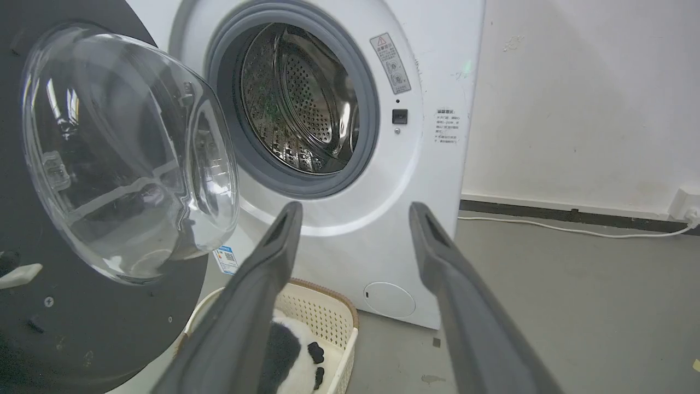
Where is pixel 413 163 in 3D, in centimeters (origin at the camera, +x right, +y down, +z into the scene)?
(9.8, -4.6, 41.2)

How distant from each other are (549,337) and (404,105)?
593 millimetres

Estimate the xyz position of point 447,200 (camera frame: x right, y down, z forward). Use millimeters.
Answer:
(150, 10, 411)

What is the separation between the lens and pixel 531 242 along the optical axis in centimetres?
82.4

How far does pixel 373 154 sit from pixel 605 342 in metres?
0.637

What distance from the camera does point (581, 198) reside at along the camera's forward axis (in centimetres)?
83.7

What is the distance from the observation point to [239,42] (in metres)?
0.455

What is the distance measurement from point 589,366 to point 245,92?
89.2cm

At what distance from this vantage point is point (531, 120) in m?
0.784

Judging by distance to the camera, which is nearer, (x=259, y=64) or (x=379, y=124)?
(x=379, y=124)

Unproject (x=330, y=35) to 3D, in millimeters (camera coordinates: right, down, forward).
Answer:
(-27, -219, 371)

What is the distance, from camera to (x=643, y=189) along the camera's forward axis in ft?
2.501

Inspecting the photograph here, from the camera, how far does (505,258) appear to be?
77.7 cm

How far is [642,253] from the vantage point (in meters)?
0.732

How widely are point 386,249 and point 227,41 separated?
0.451 metres

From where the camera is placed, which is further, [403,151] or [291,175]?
[291,175]

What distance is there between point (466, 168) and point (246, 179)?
716 mm

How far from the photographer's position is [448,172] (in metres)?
0.390

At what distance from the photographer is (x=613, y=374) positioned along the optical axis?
1.587ft

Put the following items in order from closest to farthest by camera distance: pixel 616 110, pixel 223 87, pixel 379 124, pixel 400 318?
pixel 379 124
pixel 223 87
pixel 400 318
pixel 616 110

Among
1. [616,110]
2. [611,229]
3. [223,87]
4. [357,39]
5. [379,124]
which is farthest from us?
[611,229]

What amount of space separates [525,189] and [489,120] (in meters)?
0.268

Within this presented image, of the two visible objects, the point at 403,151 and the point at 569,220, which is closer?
the point at 403,151
